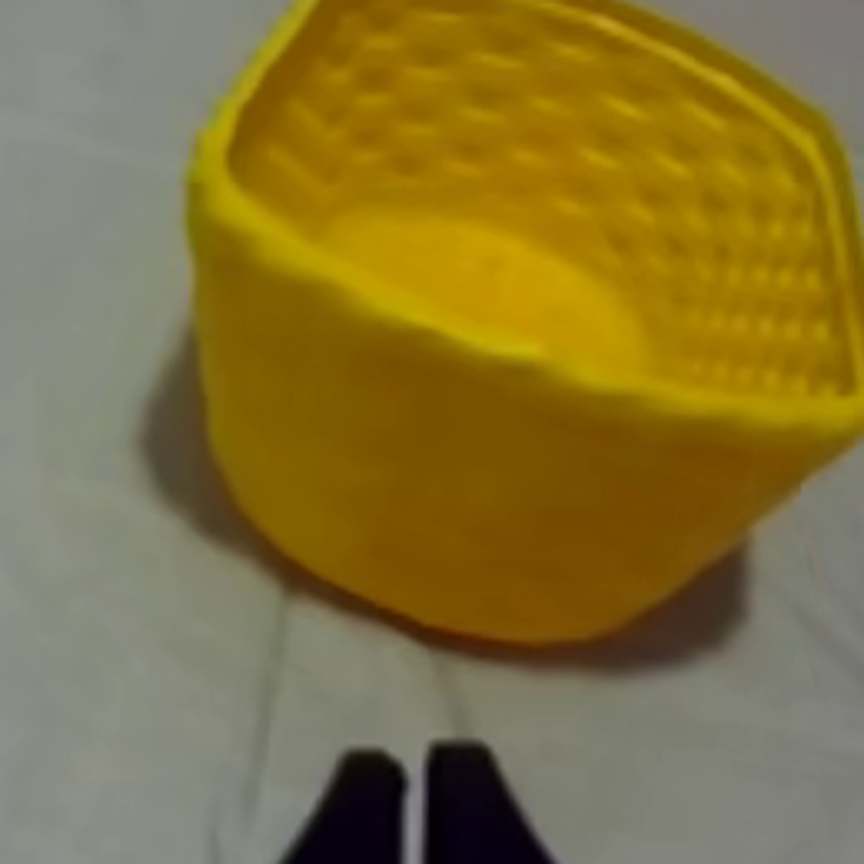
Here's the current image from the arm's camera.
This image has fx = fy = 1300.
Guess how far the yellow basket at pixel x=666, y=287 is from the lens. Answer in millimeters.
Roughly 458mm from the viewpoint.
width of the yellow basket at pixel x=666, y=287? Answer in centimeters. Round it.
I'd estimate 16cm.
